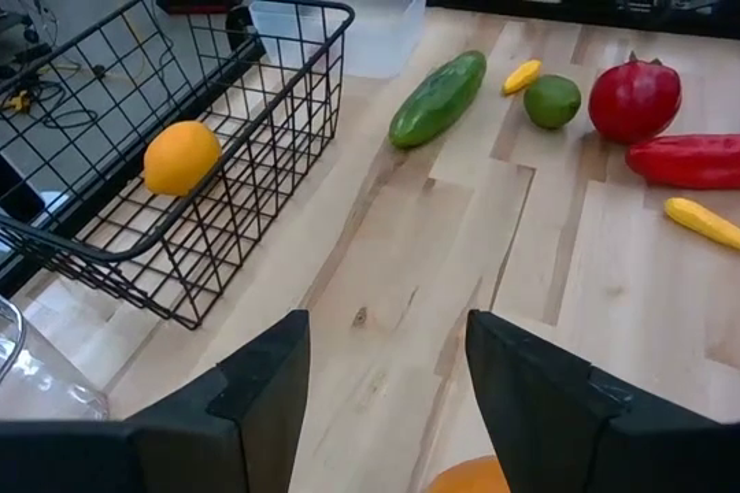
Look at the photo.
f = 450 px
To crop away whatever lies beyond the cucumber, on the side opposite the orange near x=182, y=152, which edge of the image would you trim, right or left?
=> Right
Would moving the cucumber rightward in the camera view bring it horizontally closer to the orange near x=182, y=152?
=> No
